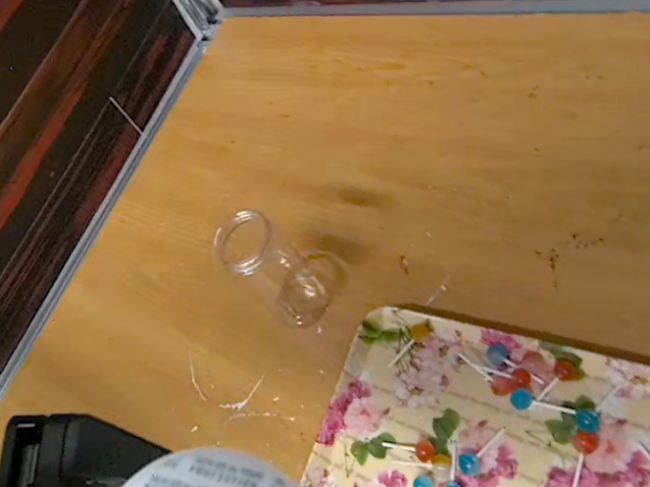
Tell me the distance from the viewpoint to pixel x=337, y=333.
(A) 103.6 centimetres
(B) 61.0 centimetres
(B) 61.0 centimetres
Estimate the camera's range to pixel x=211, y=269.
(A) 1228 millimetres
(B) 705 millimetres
(B) 705 millimetres
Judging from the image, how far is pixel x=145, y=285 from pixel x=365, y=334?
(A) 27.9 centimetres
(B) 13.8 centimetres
(A) 27.9 centimetres
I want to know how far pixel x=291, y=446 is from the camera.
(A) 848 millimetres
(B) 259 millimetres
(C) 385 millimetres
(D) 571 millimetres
(D) 571 millimetres
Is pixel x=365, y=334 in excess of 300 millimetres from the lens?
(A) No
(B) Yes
(B) Yes
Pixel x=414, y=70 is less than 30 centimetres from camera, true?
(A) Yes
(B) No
(B) No
